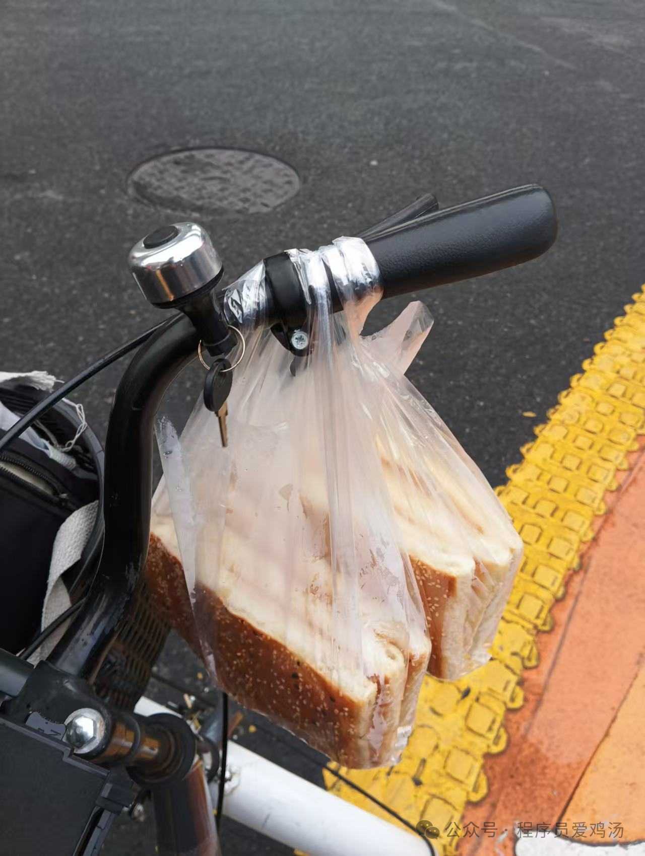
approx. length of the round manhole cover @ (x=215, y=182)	0.7 m
